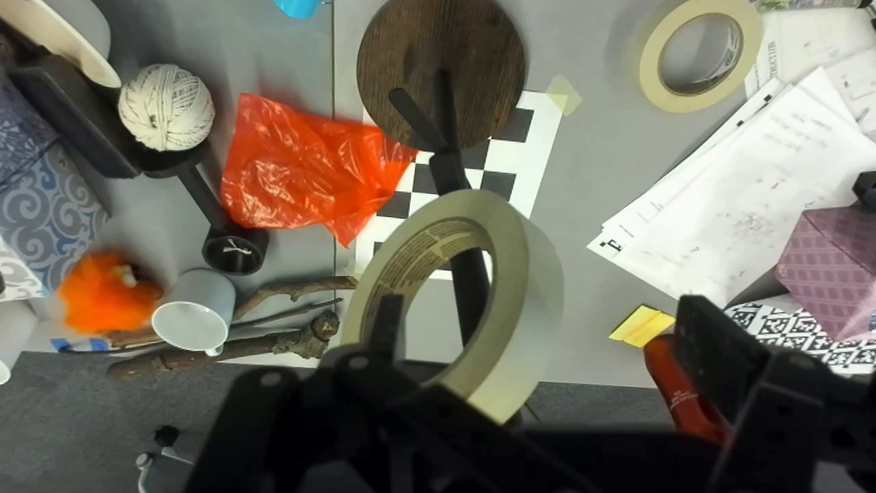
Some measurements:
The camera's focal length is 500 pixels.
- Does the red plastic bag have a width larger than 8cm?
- yep
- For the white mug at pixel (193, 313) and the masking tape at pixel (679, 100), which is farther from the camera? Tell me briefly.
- the white mug
